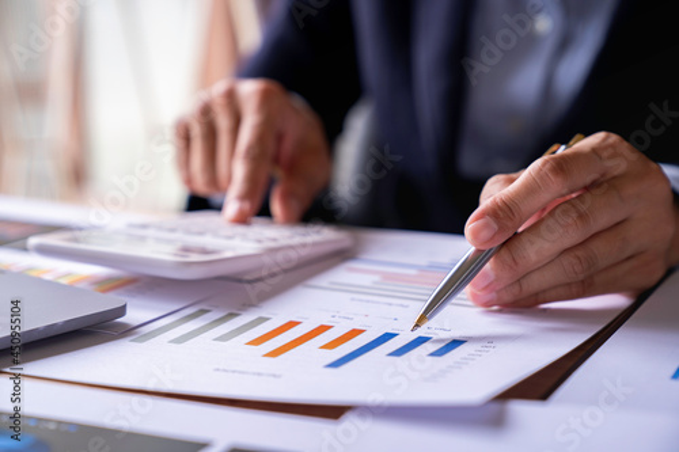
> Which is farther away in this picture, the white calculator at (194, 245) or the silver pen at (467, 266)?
The white calculator
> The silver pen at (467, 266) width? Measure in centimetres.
1.0 cm
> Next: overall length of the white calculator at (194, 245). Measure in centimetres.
17.8 cm
